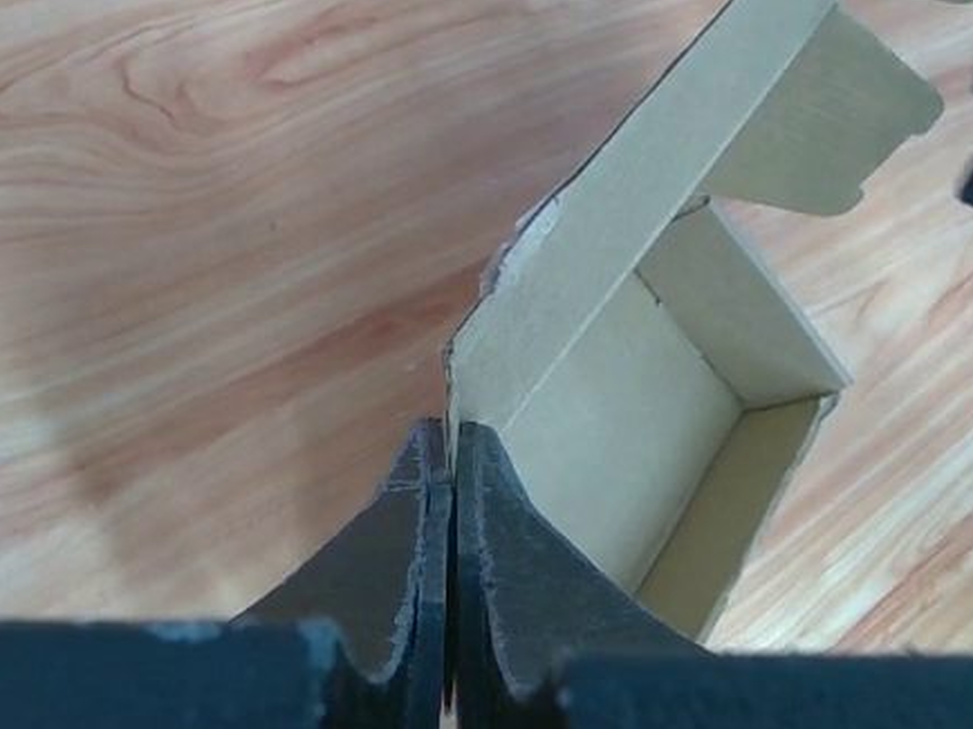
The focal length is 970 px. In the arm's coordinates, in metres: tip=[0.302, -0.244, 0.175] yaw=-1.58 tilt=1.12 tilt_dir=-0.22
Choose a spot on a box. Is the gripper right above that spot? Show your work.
Box: at (637, 360)
Spot straight below the gripper: (232, 472)
Offset right in the image: about 0.146 m
Offset up in the image: about 0.045 m
Image right, in the arm's axes = (cos(yaw), sin(yaw)) = (cos(-1.58), sin(-1.58)) = (-0.009, -1.000)
Image up, in the arm's axes = (-sin(yaw), cos(yaw)) = (1.000, -0.009)
Move = offset right * image right + offset up * image up = 0.146 * (-0.009, -1.000) + 0.045 * (1.000, -0.009) = (0.044, -0.146) m
Target = tip + move = (0.302, -0.244) + (0.044, -0.146) = (0.346, -0.390) m
Length of the move = sqrt(0.044^2 + (-0.146)^2) = 0.152 m
Lined up (within 0.02 m)? 0.152 >= 0.02, so no
